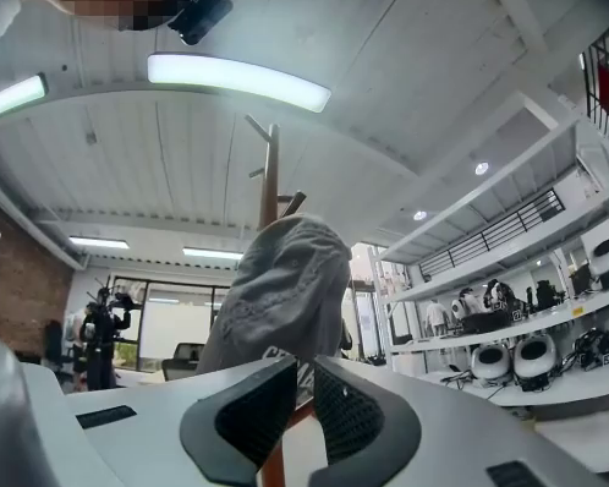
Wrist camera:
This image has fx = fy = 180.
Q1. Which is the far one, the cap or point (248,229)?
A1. point (248,229)

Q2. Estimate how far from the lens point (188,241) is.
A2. 2.88 m

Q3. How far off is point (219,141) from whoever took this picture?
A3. 1.56 m

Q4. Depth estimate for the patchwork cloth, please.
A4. I can't tell, because I don't see any patchwork cloth.

